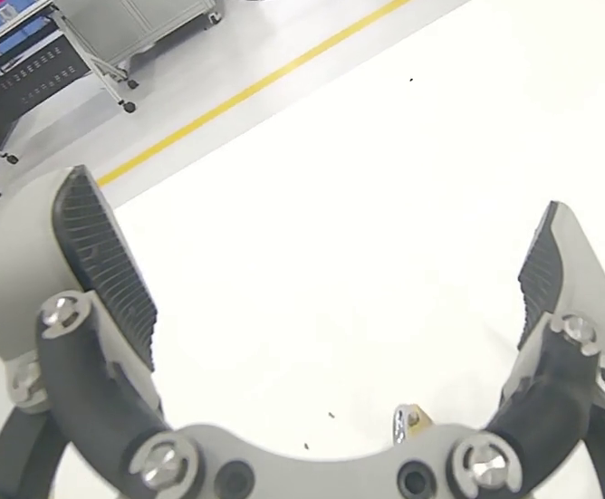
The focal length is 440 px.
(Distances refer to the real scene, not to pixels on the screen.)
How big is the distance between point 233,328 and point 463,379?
182 mm

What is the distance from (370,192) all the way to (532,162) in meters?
0.131

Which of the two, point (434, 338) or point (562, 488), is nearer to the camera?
point (562, 488)

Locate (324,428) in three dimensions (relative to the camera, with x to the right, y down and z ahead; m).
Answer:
(0.014, 0.112, 0.289)

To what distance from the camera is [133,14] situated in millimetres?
2749

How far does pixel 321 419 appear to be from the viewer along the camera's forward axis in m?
0.294

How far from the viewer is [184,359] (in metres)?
0.371

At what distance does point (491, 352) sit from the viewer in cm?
26.3

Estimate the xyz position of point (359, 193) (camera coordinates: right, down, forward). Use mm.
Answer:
(50, -49, 376)

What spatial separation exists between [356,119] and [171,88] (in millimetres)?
2408

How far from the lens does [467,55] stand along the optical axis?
40.6 centimetres

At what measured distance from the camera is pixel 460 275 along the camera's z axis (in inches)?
11.62

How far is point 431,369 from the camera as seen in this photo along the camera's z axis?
27.5 cm

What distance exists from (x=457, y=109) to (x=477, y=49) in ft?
0.288

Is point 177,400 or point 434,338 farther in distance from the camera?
point 177,400

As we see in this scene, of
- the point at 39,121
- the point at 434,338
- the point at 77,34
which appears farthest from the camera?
the point at 39,121

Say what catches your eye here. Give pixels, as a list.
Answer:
- brass padlock [411,419]

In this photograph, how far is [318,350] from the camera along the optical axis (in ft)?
1.049
